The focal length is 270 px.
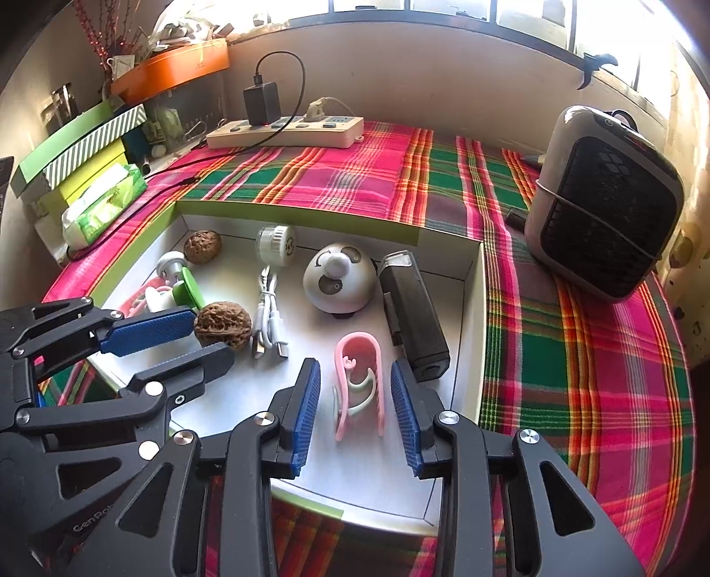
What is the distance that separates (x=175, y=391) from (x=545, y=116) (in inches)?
21.34

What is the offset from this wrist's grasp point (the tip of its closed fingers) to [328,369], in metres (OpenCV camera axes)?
(-0.014, 0.000, 0.007)

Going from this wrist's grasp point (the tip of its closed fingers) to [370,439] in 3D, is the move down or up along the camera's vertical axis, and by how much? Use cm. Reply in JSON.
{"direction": "down", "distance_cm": 2.9}

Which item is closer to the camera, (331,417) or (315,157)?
(331,417)

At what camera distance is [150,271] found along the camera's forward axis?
0.593 feet

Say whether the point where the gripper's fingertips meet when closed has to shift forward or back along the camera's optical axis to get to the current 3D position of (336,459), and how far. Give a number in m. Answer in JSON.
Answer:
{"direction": "back", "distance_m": 0.021}

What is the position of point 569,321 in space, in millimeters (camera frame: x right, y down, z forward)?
(152, 17, 148)

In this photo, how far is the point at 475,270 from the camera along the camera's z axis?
0.141 metres

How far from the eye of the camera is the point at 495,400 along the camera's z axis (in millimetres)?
123

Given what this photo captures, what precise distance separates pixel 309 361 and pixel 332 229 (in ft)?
0.297

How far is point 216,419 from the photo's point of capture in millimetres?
119

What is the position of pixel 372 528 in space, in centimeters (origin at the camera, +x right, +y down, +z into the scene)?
(0.6, 7.4, 6.4)

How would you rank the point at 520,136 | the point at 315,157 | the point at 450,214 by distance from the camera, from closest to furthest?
1. the point at 450,214
2. the point at 315,157
3. the point at 520,136

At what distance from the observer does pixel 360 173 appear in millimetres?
264

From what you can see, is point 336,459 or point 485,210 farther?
point 485,210

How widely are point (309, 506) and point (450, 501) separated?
0.047 meters

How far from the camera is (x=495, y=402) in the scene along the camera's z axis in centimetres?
12.2

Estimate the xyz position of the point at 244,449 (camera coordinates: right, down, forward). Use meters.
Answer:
(-0.030, 0.042, 0.062)

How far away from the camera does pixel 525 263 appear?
18.3cm

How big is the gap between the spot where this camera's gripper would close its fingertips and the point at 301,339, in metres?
0.037

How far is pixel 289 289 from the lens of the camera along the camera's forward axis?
0.169 metres

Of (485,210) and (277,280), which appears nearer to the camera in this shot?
(277,280)

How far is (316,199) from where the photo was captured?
0.765 feet

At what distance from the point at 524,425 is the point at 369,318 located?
0.351 feet

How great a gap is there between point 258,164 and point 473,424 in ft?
1.117

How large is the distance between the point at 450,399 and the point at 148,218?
0.340 meters

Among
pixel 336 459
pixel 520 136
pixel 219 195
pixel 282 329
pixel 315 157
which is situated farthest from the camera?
pixel 520 136
